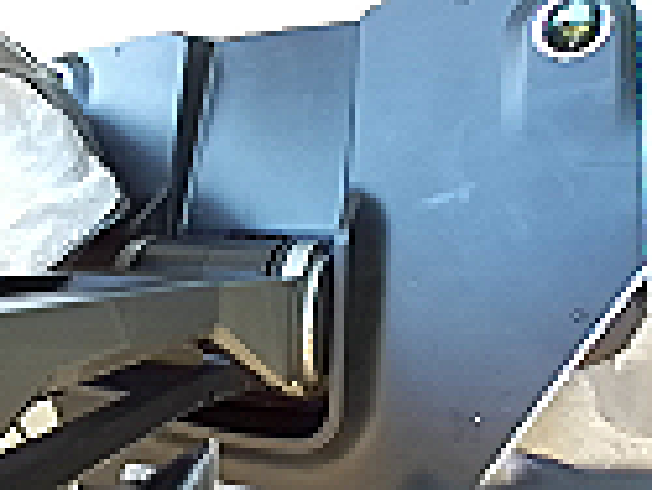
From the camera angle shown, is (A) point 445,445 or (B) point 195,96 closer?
(A) point 445,445

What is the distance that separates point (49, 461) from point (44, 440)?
1.2cm

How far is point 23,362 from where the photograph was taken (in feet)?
0.54

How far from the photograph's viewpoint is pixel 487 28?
41.4 cm

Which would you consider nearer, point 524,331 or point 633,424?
point 524,331

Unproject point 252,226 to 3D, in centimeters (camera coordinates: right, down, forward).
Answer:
(-7.5, -1.9, 47.8)

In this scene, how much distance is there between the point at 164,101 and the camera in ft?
1.67

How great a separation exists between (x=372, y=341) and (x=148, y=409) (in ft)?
0.71

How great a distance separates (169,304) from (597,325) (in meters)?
0.32

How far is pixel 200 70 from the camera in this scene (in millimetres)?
523

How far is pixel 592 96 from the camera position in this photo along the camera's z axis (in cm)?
38.8

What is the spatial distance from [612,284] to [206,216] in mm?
376

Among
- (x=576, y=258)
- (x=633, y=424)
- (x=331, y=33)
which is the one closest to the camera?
(x=576, y=258)

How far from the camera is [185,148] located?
50.8 cm

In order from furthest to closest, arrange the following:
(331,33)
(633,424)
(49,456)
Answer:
(633,424)
(331,33)
(49,456)

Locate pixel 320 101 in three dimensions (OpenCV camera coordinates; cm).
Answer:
(-0.6, -14.3, 47.0)

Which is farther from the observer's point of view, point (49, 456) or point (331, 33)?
point (331, 33)

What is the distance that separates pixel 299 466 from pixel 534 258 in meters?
0.27

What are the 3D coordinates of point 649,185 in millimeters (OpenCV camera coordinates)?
(241, -45, 368)

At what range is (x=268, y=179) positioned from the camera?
1.580ft

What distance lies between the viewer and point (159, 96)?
20.06 inches

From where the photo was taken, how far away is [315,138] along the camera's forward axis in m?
0.47

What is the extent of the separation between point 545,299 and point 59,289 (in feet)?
1.15
